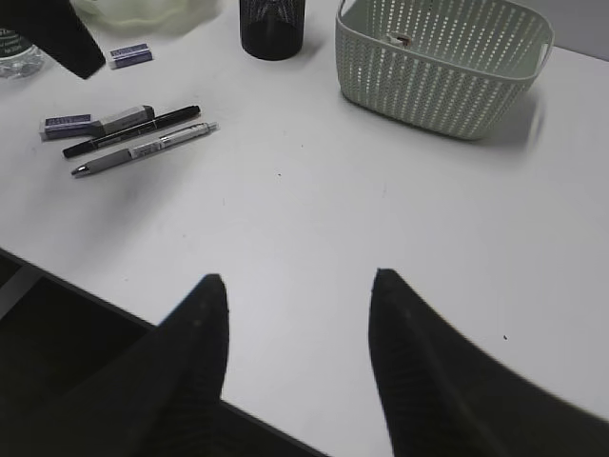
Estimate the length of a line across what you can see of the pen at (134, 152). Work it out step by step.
True size ~ 14.4 cm
Opposite edges: (73, 174), (217, 124)
Size in the image = sqrt((217 - 73)**2 + (174 - 124)**2) = 152 px
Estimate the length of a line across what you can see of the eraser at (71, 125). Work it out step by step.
True size ~ 4.7 cm
Opposite edges: (40, 130), (90, 123)
Size in the image = sqrt((90 - 40)**2 + (130 - 123)**2) = 50 px
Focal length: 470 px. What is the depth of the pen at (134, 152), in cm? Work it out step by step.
Distance = focal length * true size / size in the image = 470 * 14.4 / 152 = 44.5 cm
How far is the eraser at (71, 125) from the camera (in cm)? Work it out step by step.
Distance = focal length * true size / size in the image = 470 * 4.7 / 50 = 44.2 cm
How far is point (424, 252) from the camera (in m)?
0.400
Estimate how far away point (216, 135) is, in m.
0.478
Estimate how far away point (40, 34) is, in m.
0.303
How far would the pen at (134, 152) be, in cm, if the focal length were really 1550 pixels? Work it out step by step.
Distance = focal length * true size / size in the image = 1550 * 14.4 / 152 = 146.8 cm
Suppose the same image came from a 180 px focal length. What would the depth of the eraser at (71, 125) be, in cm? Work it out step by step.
Distance = focal length * true size / size in the image = 180 * 4.7 / 50 = 16.9 cm
